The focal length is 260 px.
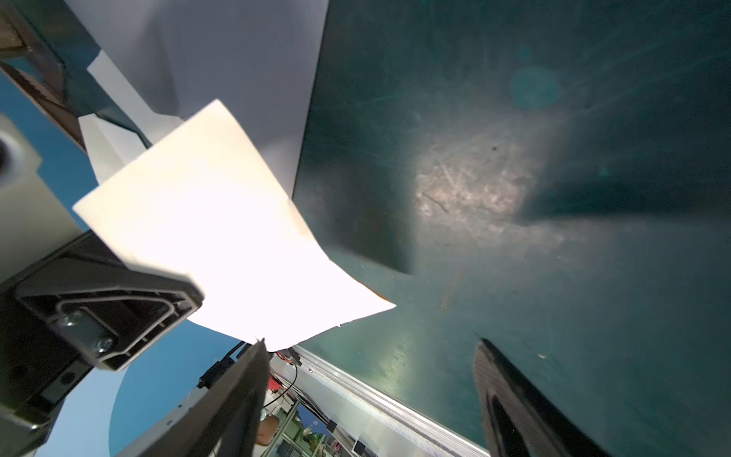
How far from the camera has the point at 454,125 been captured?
0.314 ft

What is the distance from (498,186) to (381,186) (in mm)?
55

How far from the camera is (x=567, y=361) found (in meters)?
0.134

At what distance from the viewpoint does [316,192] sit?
0.165 metres

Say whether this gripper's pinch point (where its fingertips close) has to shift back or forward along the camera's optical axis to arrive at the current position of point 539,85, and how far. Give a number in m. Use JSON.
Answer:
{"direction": "back", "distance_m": 0.019}

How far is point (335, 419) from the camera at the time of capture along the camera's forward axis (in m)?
0.779

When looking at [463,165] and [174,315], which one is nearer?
[463,165]

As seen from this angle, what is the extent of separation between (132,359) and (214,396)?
0.114 meters

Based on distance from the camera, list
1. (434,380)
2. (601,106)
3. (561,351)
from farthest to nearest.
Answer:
(434,380)
(561,351)
(601,106)

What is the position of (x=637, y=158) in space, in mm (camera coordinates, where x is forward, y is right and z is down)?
(74, 78, -15)

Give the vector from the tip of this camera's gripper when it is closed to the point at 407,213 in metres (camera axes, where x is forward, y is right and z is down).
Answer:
(0.038, 0.021, -0.051)

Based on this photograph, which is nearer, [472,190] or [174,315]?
[472,190]

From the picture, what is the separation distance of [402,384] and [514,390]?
252 mm

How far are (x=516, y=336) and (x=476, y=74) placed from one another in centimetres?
13.0

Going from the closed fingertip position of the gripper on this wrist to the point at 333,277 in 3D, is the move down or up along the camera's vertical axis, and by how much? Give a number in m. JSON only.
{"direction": "up", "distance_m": 0.018}

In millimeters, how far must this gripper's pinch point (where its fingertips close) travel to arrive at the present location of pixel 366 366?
259

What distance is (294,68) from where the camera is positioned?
0.119 metres

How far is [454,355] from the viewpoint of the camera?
19.0 cm

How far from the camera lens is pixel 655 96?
0.065 metres

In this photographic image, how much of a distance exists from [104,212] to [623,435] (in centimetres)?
28.1

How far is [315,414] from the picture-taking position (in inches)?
33.44

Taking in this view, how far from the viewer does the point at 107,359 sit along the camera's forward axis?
5.43 inches

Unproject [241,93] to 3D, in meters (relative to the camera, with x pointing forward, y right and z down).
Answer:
(0.149, -0.072, -0.065)

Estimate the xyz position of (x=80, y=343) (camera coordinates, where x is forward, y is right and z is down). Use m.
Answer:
(0.127, -0.142, 0.060)

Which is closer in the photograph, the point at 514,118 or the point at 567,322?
the point at 514,118

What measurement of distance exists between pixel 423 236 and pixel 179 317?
13.4 cm

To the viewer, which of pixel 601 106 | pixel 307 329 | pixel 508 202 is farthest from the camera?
pixel 307 329
